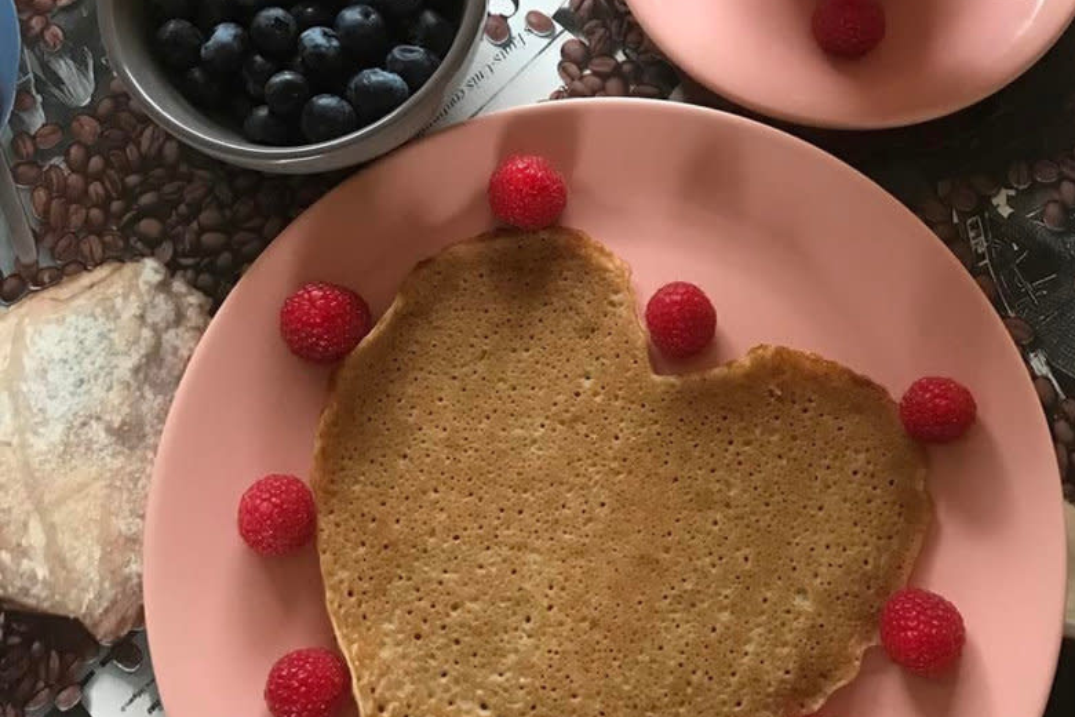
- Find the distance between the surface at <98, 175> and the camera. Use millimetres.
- About 573 millimetres from the camera.
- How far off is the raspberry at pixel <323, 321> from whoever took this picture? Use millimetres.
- The raspberry at pixel <323, 321> sits about 532 millimetres away.
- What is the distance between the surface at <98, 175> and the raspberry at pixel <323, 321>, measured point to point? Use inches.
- Just about 3.6 inches.
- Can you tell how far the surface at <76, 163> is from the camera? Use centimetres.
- The surface at <76, 163> sits about 57.3 centimetres away.
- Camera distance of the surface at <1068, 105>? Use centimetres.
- That's 57.4 centimetres.
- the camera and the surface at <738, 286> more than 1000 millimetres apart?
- No
